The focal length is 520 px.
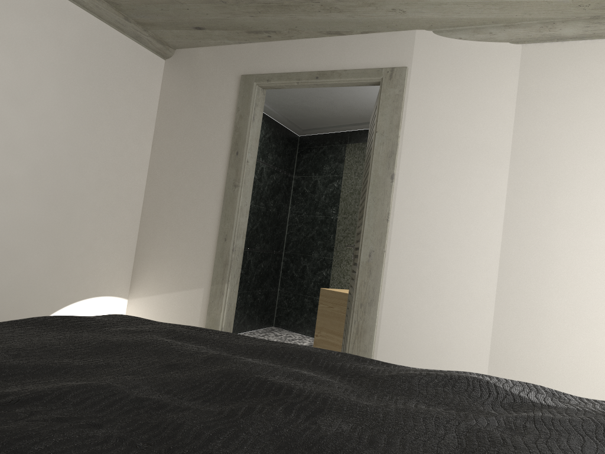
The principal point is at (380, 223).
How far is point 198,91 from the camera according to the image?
448cm

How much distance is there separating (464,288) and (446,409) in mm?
2143

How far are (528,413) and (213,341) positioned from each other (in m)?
1.06

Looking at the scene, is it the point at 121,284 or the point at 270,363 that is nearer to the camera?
the point at 270,363

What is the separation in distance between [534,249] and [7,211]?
3445mm

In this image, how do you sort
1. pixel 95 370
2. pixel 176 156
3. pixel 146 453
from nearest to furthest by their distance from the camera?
pixel 146 453 → pixel 95 370 → pixel 176 156

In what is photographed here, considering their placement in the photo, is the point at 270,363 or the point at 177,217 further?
the point at 177,217

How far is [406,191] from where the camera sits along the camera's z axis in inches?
141

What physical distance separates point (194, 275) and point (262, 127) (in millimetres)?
2794

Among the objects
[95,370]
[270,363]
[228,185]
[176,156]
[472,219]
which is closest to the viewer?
[95,370]

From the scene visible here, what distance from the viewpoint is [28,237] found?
3.55m

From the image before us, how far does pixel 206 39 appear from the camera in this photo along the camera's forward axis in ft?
14.3

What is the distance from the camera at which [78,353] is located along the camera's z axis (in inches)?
54.6

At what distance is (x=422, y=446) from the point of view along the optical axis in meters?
1.01

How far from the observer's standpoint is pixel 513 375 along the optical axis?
3.26 meters

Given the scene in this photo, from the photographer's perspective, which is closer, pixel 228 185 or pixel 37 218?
pixel 37 218

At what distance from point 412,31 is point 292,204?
4.26 meters

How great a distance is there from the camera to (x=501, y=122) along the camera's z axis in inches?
136

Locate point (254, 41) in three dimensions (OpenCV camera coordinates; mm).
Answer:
(-1025, -1495, 4242)

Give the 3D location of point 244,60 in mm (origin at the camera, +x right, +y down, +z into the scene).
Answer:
(-1129, -1355, 4305)

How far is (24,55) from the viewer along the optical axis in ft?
11.1

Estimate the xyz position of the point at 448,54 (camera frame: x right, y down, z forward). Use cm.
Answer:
(48, -117, 360)

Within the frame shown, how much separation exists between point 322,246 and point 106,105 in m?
3.44
